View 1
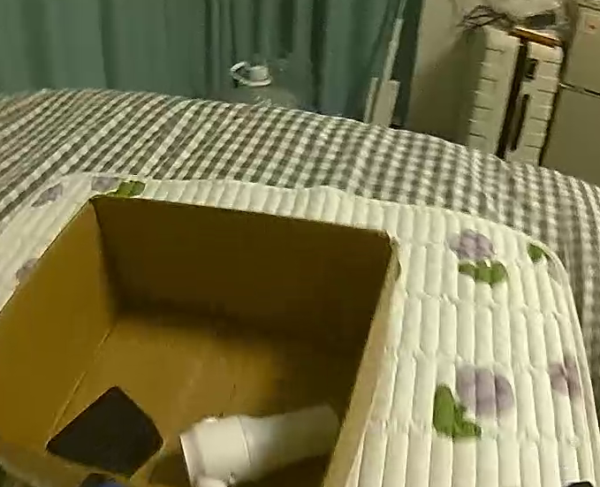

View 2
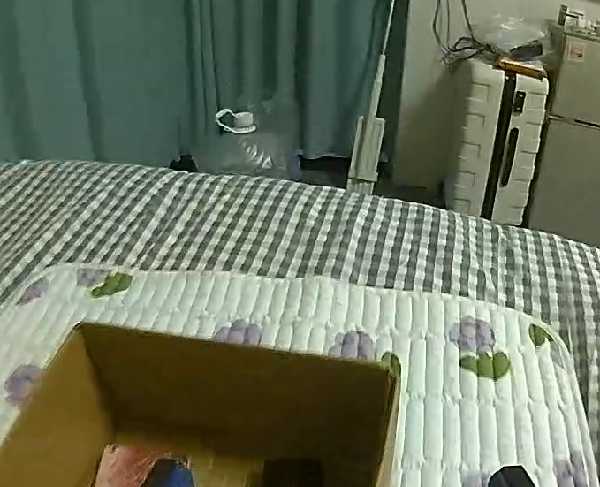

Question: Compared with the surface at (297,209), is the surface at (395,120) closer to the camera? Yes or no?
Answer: No.

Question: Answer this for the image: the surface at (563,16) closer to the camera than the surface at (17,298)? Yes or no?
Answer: No.

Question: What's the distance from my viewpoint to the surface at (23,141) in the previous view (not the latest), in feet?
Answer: From where the picture was taken, the surface at (23,141) in the previous view (not the latest) is about 2.1 ft away.

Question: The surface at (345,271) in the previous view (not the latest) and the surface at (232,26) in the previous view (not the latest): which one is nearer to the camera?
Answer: Between the surface at (345,271) in the previous view (not the latest) and the surface at (232,26) in the previous view (not the latest), the one closer to the camera is the surface at (345,271) in the previous view (not the latest).

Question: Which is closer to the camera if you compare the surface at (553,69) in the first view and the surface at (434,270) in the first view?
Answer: Of the two, the surface at (553,69) in the first view and the surface at (434,270) in the first view, the one nearest the camera is the surface at (434,270) in the first view.

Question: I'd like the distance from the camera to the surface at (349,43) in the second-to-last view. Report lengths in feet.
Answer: The surface at (349,43) in the second-to-last view lies at roughly 7.4 ft from the camera.

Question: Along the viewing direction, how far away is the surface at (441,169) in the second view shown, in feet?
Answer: The camera sees the surface at (441,169) in the second view shown at a depth of 7.4 ft.

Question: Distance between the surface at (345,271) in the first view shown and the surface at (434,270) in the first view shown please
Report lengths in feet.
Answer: The estimated distance from the surface at (434,270) in the first view shown to the surface at (345,271) in the first view shown is 0.5 ft.

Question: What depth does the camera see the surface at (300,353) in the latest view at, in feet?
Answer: The depth of the surface at (300,353) in the latest view is 1.0 ft.

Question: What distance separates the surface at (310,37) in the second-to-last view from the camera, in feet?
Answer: Looking through the camera, the surface at (310,37) in the second-to-last view is about 7.4 ft away.

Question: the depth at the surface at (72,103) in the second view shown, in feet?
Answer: Measured from the camera, the surface at (72,103) in the second view shown is 5.1 ft away.

